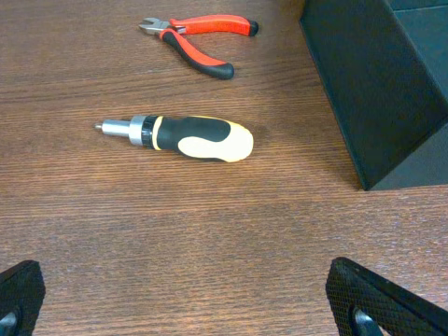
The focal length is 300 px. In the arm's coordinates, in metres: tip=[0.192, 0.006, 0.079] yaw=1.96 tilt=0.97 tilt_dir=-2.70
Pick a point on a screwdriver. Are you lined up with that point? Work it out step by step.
Screwdriver: pixel (206, 138)
Going straight down, the gripper lands at: (196, 304)
Error right in the image ≈ 0.008 m
Error up in the image ≈ 0.096 m
Image right, in the arm's axes = (cos(yaw), sin(yaw)) = (cos(1.96), sin(1.96)) = (-0.379, 0.925)
Image up, in the arm's axes = (-sin(yaw), cos(yaw)) = (-0.925, -0.379)
Move = error right · image right + error up · image up = 0.008 · (-0.379, 0.925) + 0.096 · (-0.925, -0.379) = (-0.092, -0.029) m
Goal = tip + move = (0.192, 0.006) + (-0.092, -0.029) = (0.100, -0.023) m
Distance to move = √((-0.092)² + (-0.029)²) = 0.096 m
Lined up (within 0.02 m)? 0.096 ≥ 0.02, so no
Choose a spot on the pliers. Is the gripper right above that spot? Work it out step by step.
Pliers: pixel (208, 23)
Going straight down, the gripper lands at: (196, 304)
Error right in the image ≈ 0.013 m
Error up in the image ≈ 0.238 m
Image right, in the arm's axes = (cos(yaw), sin(yaw)) = (cos(1.96), sin(1.96)) = (-0.379, 0.925)
Image up, in the arm's axes = (-sin(yaw), cos(yaw)) = (-0.925, -0.379)
Move = error right · image right + error up · image up = 0.013 · (-0.379, 0.925) + 0.238 · (-0.925, -0.379) = (-0.225, -0.078) m
Goal = tip + move = (0.192, 0.006) + (-0.225, -0.078) = (-0.033, -0.072) m
Distance to move = √((-0.225)² + (-0.078)²) = 0.238 m
Lined up (within 0.02 m)? 0.238 ≥ 0.02, so no
